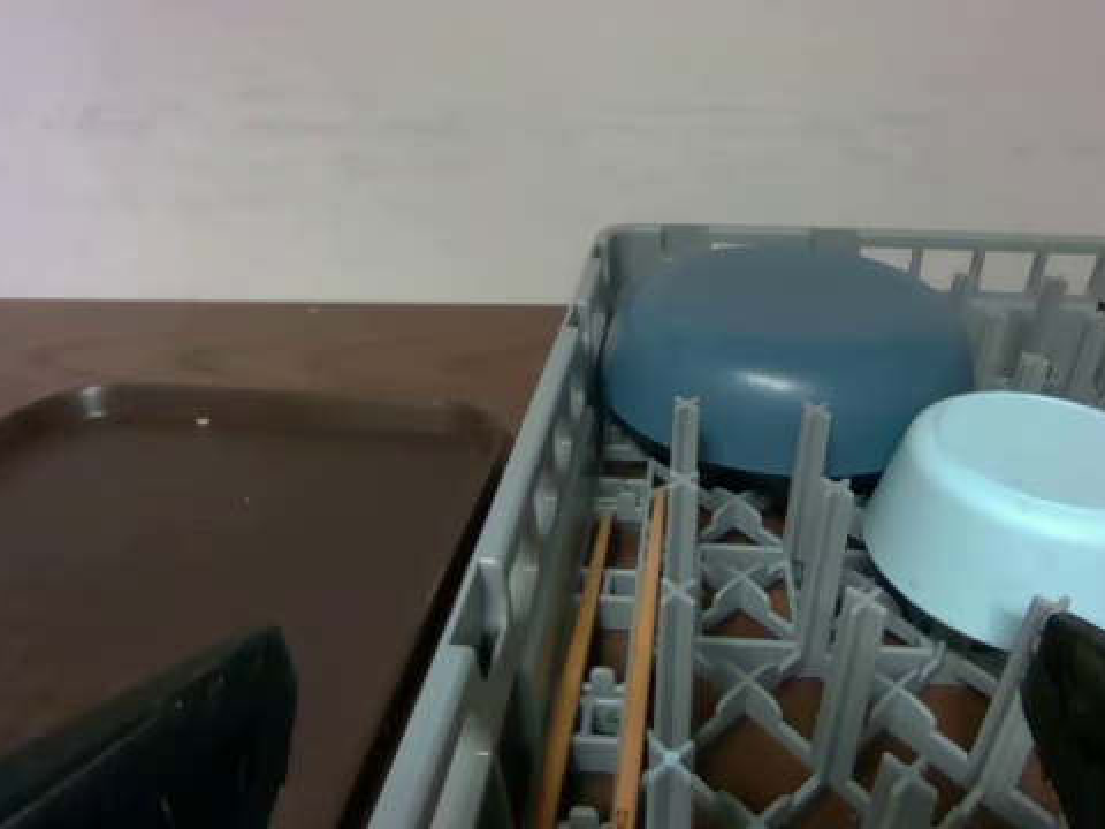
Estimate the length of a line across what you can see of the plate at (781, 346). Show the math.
Physical span ~ 17.2 cm
Edge pixels: (602, 353), (964, 389)
Span in pixels = sqrt((964 - 602)**2 + (389 - 353)**2) = 364 px
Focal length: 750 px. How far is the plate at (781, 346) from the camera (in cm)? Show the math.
Depth = focal length * physical span / span in pixels = 750 * 17.2 / 364 = 35.4 cm
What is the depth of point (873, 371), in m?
0.321
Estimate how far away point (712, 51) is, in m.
0.529
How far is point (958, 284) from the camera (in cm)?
48.2
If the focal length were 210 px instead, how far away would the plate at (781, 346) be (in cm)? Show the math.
Depth = focal length * physical span / span in pixels = 210 * 17.2 / 364 = 9.9 cm
